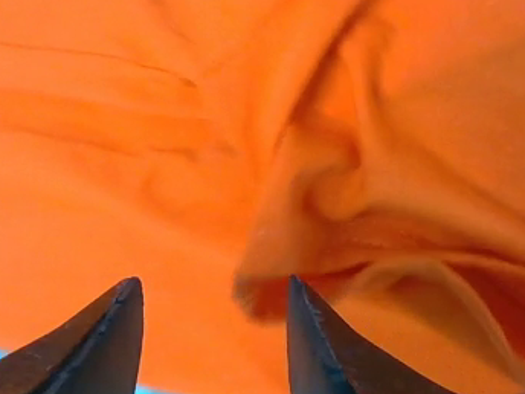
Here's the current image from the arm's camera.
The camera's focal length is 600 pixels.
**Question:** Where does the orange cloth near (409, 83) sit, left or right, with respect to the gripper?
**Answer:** right

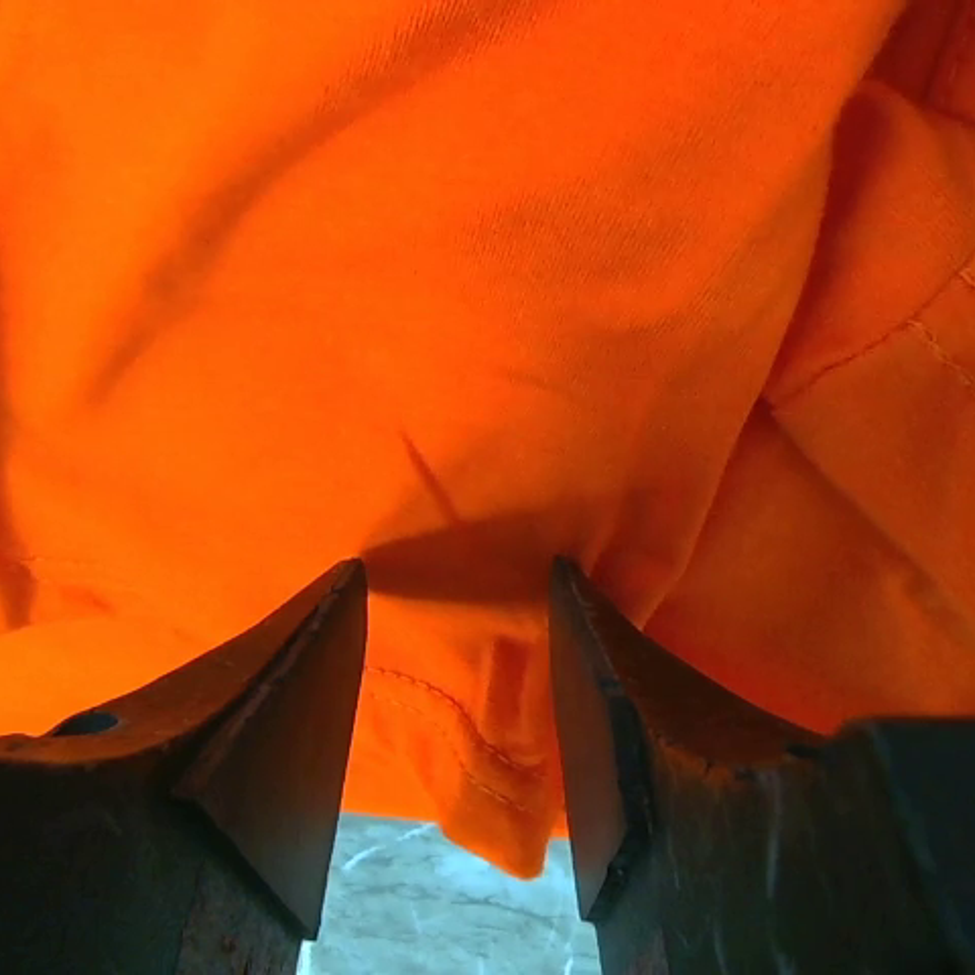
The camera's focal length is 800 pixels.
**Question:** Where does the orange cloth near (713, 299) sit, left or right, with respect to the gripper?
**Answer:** right

